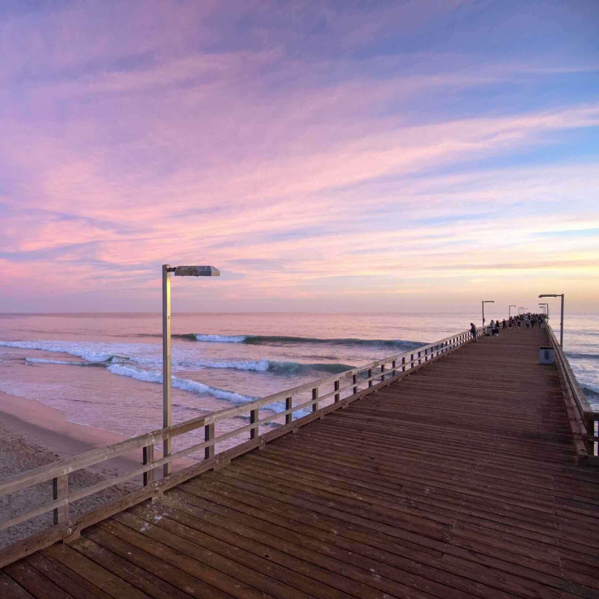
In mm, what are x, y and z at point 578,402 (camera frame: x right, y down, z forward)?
(5298, 1953, 7402)

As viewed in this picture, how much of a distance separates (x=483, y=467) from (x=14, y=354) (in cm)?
4596

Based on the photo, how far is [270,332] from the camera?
7431cm

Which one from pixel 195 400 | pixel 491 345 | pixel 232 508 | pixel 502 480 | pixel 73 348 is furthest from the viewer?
pixel 73 348

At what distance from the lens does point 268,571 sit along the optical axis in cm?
351

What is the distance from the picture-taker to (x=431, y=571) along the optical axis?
11.7ft

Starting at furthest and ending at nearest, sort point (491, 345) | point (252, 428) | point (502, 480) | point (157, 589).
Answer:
point (491, 345)
point (252, 428)
point (502, 480)
point (157, 589)

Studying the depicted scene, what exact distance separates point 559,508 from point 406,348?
4642cm

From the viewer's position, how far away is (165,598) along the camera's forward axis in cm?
316

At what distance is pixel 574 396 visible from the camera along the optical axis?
848 centimetres

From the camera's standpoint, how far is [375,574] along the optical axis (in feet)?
11.5

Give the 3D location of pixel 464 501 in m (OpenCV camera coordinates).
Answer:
(2.10, 2.57, 4.97)

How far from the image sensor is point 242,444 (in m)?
6.38

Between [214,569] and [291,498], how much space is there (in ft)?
5.12

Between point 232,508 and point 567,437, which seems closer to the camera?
point 232,508

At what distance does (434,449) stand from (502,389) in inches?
267

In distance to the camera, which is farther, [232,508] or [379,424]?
[379,424]

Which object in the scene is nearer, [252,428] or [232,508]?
[232,508]

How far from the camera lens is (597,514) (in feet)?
15.2

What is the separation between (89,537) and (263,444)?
3237 millimetres

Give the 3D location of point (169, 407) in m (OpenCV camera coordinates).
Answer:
(-1.72, 1.43, 5.18)

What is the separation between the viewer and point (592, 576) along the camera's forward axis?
351 cm

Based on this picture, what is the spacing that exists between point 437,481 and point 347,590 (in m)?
2.76
